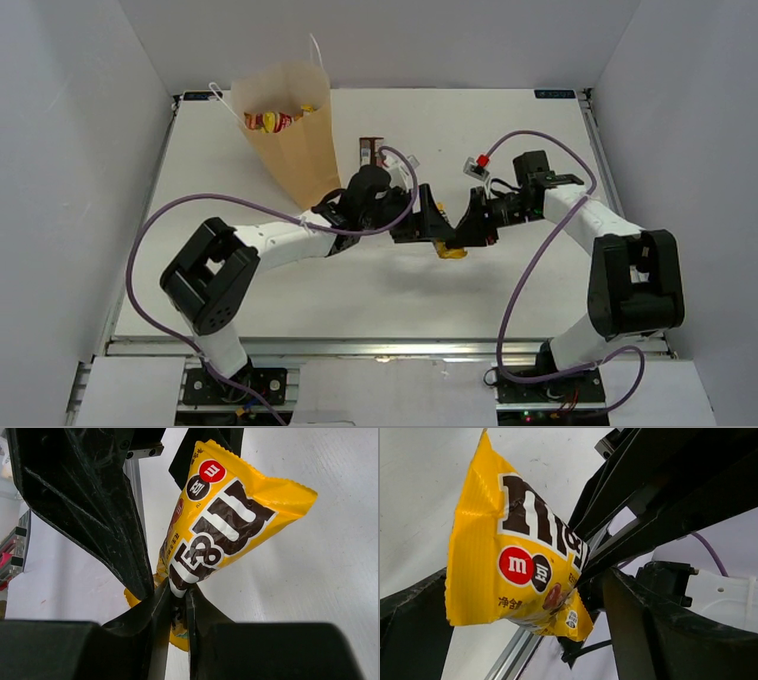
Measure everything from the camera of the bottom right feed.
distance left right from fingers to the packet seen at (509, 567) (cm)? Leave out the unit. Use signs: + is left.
0.6
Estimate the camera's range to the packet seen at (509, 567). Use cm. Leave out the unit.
10.4
